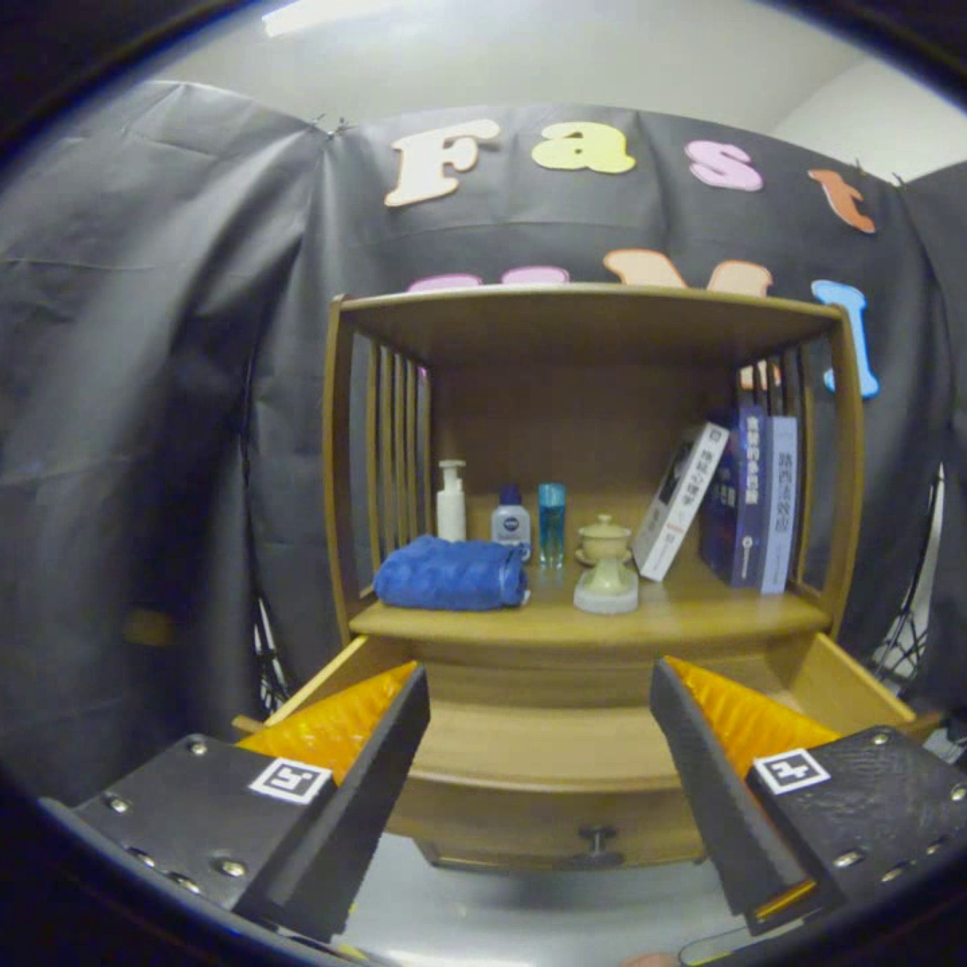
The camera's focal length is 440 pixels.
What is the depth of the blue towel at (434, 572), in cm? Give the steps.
True size ≈ 16.9 cm
Edges: (379, 570), (526, 576)
Apparent size = √((526 − 379)² + (576 − 570)²) = 147 px
Distance from the camera = focal length × true size ÷ apparent size = 440 × 16.9 ÷ 147 = 50.6 cm
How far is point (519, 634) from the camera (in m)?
0.424
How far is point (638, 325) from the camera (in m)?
0.477
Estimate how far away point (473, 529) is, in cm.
76.8
